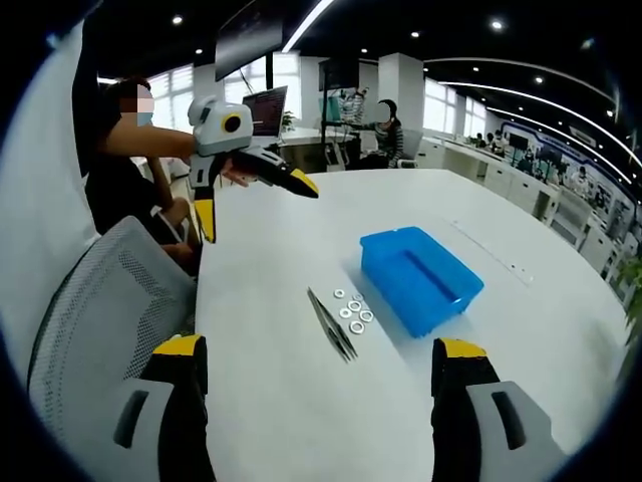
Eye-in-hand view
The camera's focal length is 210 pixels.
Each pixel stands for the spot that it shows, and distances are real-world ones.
Euclidean pixel x=391, y=290–pixel x=483, y=317: 0.16 metres
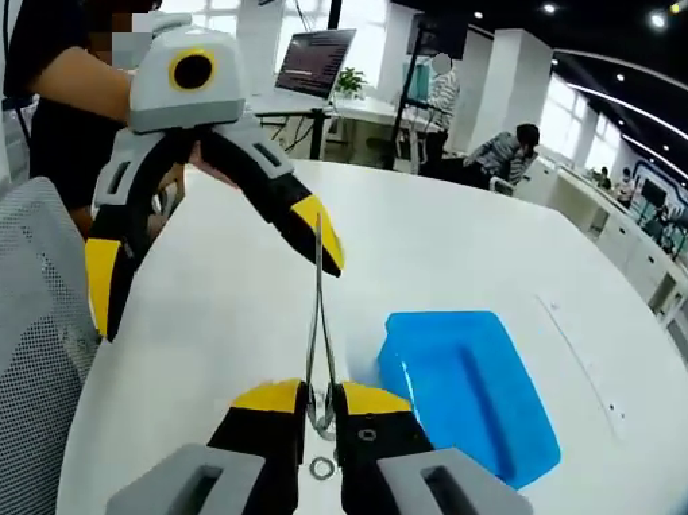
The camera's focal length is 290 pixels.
Euclidean pixel x=216, y=279–pixel x=545, y=241: 0.72 metres
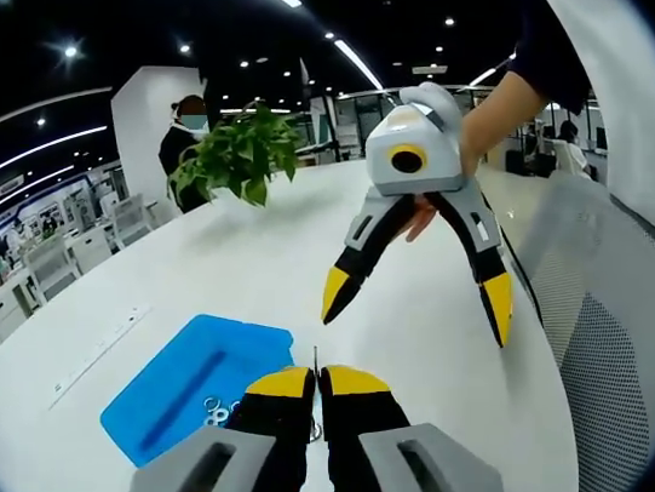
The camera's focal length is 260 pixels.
Euclidean pixel x=287, y=303–pixel x=252, y=263: 0.17 metres
